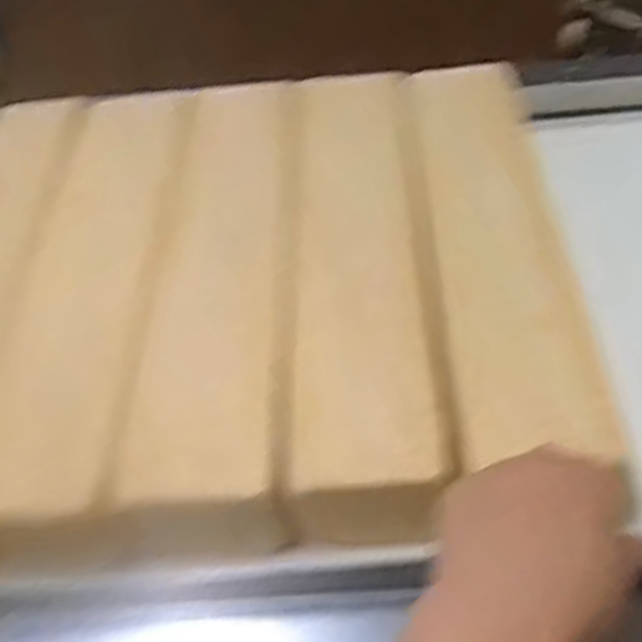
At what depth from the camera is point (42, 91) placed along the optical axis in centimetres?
218.1

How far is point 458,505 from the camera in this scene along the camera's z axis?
0.334 metres

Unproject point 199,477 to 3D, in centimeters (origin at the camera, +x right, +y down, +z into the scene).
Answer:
(-5.7, 7.3, 42.7)

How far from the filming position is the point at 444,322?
0.476 meters

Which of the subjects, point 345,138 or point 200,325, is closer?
point 200,325

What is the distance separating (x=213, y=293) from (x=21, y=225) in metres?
0.140

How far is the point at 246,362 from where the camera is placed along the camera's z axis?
1.556 feet

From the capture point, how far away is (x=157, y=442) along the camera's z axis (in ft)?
1.451

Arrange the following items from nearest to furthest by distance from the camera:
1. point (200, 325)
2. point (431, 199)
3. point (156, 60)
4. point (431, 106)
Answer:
point (200, 325), point (431, 199), point (431, 106), point (156, 60)

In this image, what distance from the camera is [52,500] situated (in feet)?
1.385

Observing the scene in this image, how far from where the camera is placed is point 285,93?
26.11 inches

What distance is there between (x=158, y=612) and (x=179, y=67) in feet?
6.772

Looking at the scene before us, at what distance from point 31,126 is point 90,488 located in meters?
0.318

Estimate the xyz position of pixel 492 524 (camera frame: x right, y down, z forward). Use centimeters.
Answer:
(6.1, 7.3, 32.1)

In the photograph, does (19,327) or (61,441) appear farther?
(19,327)

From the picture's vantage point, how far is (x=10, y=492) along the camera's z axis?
1.399 ft

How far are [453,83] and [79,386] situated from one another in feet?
1.107

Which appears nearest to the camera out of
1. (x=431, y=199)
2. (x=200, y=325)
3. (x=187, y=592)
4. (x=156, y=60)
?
(x=187, y=592)

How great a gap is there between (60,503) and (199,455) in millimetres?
66

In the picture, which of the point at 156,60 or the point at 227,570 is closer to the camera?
the point at 227,570

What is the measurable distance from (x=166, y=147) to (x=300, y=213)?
0.122 metres

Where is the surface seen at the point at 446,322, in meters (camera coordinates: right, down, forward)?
(0.066, 0.001, 0.476)

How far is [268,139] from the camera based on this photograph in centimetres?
61.7
